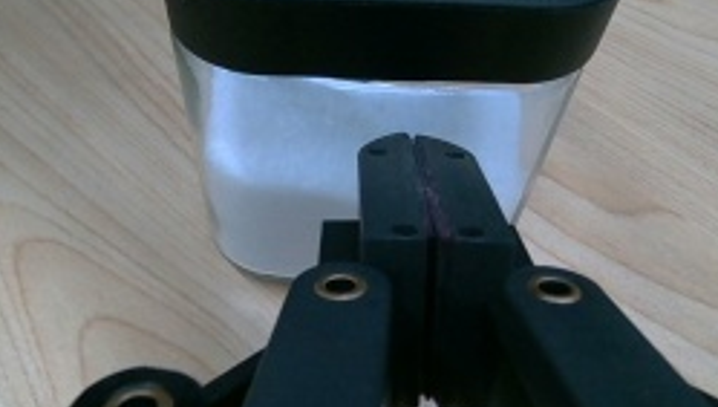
**What distance is the surface at (618, 301) from the camera at (centimetres)?**
15.2

**Camera-to-surface at (44, 327) range (centimetres)?**
13.9

**closer to camera: the surface at (361, 307) or the surface at (240, 53)?**
surface at (361, 307)

**camera to the surface at (454, 281) distance pls
[centimetres]**
7.8

**What's the distance from my viewpoint to the surface at (384, 93) (centimetres)?**
10.2

**Determine the distance from the surface at (454, 281) to the surface at (44, 327). [centimetres]**
10.3

